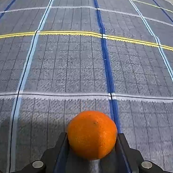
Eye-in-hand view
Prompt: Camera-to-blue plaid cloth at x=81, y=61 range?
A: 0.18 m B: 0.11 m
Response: A: 0.18 m

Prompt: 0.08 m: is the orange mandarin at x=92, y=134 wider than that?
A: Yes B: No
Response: B: No

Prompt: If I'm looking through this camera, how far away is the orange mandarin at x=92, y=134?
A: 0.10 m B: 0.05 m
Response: A: 0.10 m

